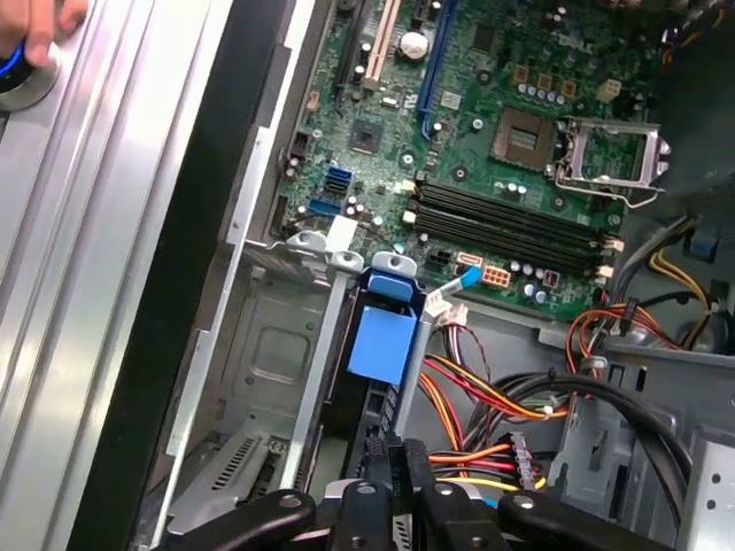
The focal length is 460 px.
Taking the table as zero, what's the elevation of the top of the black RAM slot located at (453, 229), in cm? 2.1 centimeters.
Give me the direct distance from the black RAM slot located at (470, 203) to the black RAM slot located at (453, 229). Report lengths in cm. 2.2 centimeters.
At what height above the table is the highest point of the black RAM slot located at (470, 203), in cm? 2.1 centimeters.
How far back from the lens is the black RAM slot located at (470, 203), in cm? 31.6 centimeters.
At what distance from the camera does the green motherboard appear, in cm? 31.5 centimeters.
